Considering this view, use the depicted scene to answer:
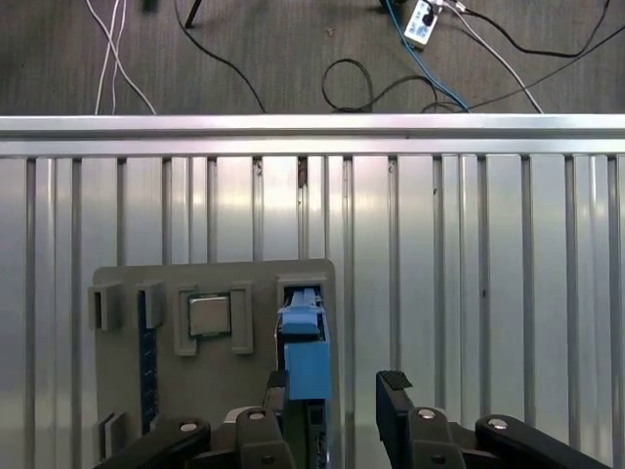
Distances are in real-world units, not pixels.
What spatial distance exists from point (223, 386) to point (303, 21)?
1189 millimetres

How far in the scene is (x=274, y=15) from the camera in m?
1.203

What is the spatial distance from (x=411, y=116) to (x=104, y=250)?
0.972ft

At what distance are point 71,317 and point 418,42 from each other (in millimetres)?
1218

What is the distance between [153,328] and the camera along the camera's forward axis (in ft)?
1.064

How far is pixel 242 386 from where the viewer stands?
32.9cm

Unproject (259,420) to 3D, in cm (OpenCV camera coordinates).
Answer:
(-1.4, 5.1, 10.8)

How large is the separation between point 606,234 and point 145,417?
427 mm

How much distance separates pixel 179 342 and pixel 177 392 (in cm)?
4.6

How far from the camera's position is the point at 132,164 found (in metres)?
0.341

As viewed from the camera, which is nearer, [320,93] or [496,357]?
[496,357]

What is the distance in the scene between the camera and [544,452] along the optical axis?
0.311 ft

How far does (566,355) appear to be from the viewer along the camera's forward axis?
343 millimetres

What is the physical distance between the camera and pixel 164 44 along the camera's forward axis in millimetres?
1200

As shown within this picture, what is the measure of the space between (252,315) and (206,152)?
0.148 m

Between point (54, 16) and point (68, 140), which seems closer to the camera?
point (68, 140)

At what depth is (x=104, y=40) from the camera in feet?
3.935

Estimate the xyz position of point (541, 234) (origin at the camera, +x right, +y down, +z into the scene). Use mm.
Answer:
(208, -4, 345)

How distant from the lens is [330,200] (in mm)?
343

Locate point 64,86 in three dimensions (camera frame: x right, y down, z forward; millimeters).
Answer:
(-766, -476, 1196)
